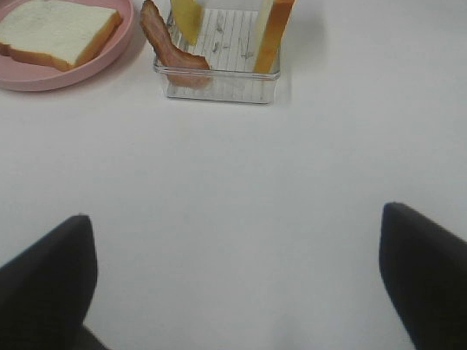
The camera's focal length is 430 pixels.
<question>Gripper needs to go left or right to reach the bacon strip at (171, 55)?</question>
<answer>Measured against the claw, the bacon strip at (171, 55) lies left.</answer>
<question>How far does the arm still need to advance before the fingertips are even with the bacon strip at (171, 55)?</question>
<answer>The forward distance from the fingertips along the gripper's pointing direction to the bacon strip at (171, 55) is 35.5 cm.</answer>
